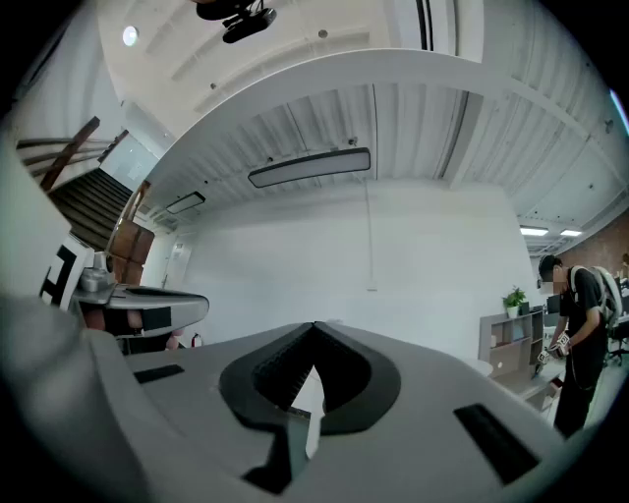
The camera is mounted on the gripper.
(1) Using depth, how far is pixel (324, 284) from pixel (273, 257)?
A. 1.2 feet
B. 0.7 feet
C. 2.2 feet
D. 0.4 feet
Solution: C. 2.2 feet
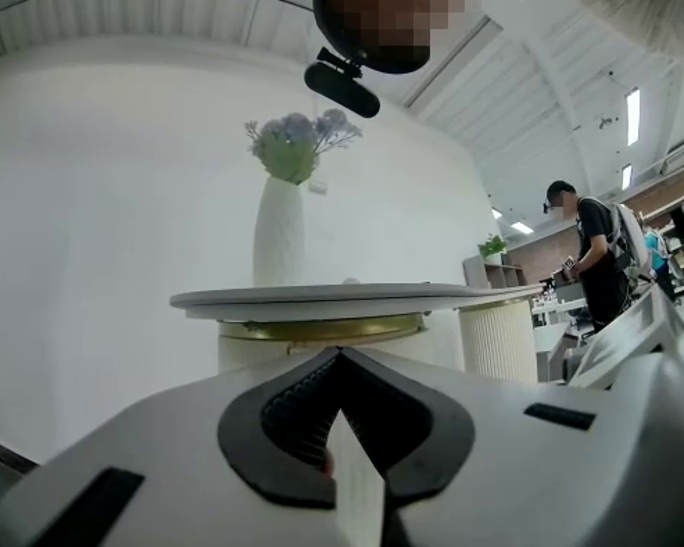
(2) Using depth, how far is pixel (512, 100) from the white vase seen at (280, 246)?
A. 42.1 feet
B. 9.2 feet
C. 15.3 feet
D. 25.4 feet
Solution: B. 9.2 feet
